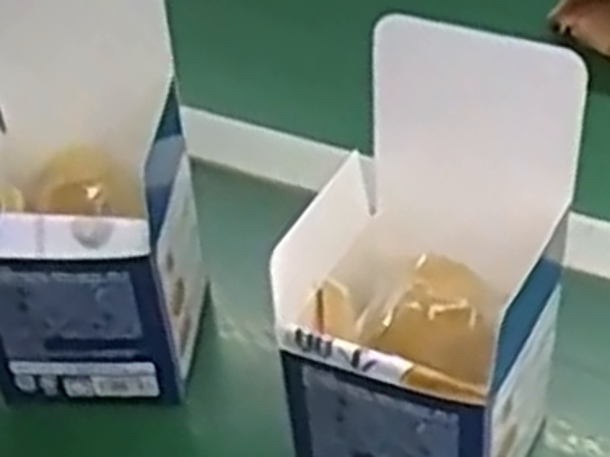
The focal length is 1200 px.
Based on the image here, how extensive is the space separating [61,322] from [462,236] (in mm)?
171

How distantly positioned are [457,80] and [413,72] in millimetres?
19

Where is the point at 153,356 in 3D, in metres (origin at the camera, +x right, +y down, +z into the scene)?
(-0.065, 0.055, 0.524)

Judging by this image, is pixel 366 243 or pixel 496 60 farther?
pixel 366 243

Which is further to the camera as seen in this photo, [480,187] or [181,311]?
[181,311]

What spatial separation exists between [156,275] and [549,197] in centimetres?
16.4

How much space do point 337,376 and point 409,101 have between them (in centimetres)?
10.7

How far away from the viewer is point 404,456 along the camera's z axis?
0.45 meters

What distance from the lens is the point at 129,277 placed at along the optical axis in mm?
486

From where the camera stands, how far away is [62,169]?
537mm

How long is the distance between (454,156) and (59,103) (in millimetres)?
207

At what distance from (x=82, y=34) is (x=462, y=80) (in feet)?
0.67

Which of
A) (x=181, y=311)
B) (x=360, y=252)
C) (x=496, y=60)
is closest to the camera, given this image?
(x=496, y=60)

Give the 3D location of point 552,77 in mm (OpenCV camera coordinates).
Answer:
(85, -52, 412)

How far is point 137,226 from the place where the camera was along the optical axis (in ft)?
1.65

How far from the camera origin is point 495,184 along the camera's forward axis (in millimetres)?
445

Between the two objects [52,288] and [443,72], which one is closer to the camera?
[443,72]

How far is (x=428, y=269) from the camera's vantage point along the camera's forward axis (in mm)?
460

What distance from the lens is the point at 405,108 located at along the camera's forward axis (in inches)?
17.98

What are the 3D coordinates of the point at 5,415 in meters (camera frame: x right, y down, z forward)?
(-0.138, 0.087, 0.567)

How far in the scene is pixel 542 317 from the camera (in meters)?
0.46

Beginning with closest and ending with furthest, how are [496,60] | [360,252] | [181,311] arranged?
[496,60], [360,252], [181,311]

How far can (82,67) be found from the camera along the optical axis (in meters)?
0.56
